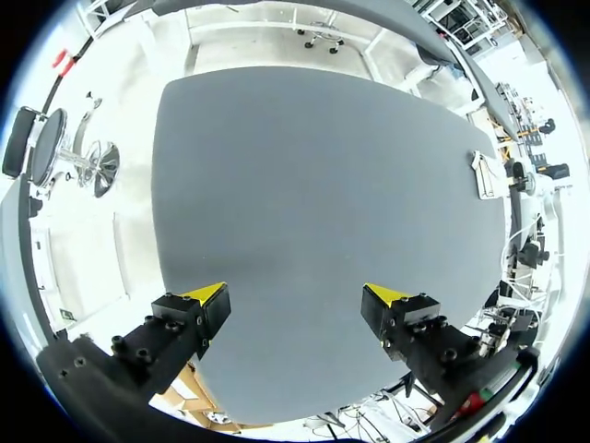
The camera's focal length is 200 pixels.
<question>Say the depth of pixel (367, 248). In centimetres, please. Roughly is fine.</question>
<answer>About 29 cm from the camera.</answer>
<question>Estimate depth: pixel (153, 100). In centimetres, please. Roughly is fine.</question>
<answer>Maybe 87 cm.</answer>
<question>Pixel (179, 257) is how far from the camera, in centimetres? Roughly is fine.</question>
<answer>It's 23 cm away.</answer>
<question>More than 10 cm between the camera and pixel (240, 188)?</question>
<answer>Yep</answer>
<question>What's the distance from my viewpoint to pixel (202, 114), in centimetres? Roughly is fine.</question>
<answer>Somewhere near 24 cm.</answer>
